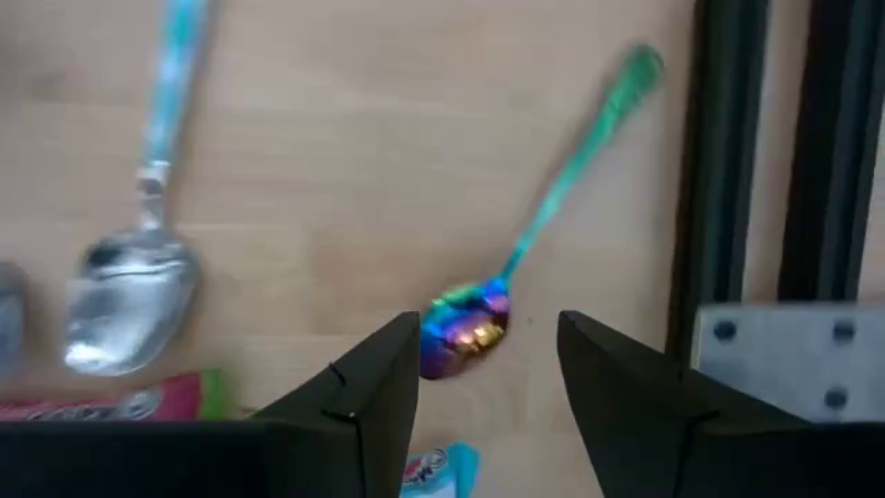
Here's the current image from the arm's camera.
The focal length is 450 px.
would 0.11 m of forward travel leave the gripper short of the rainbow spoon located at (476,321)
no

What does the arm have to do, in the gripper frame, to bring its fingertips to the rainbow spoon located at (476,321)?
right 0.003 m / down 0.043 m / forward 0.079 m

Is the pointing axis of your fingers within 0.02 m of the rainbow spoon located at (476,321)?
no

